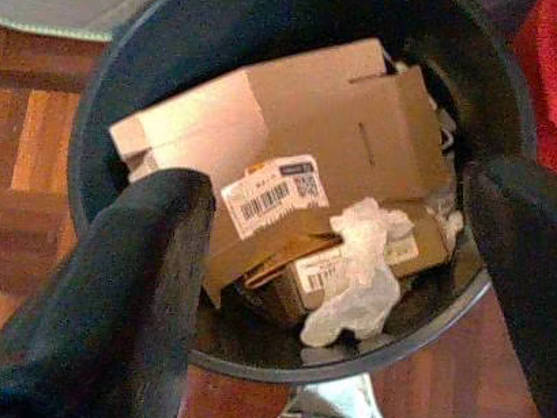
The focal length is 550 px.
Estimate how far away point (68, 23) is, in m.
0.654
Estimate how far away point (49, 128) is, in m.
0.699
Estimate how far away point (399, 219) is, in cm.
42.7
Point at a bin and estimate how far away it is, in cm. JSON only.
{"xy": [124, 70], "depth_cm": 40.3}
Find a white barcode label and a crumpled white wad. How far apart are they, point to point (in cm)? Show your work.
White barcode label: pixel (274, 195), depth ~ 44.1 cm
Crumpled white wad: pixel (354, 267), depth ~ 40.6 cm
Gap across the image ~ 8.2 cm
Depth gap = 44.1 - 40.6 = 3.5 cm
Distance = sqrt(gap across the image**2 + depth gap**2) = sqrt(8.2**2 + 3.5**2) = 8.9 cm
